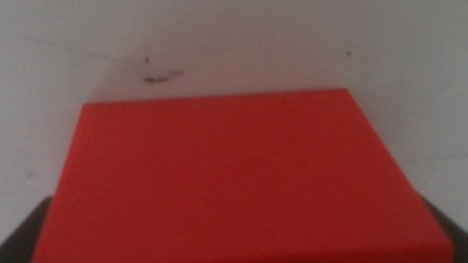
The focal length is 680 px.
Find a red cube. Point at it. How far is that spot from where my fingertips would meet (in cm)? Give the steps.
Where the fingertips would meet: pixel (242, 239), depth ≈ 11.9 cm
Red cube: pixel (241, 229), depth ≈ 8.7 cm
Ahead = object depth - fingertip depth = 8.7 - 11.9 = -3.2 cm
Right of the fingertips ≈ -0.1 cm
Down from the fingertips ≈ -0.9 cm
Distance = sqrt(ahead^2 + right^2 + down^2) = sqrt((-3.2)^2 + (-0.1)^2 + (-0.9)^2) = 3.3 cm
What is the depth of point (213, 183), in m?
0.098
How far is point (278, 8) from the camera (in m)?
0.118
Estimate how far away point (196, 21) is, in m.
0.118
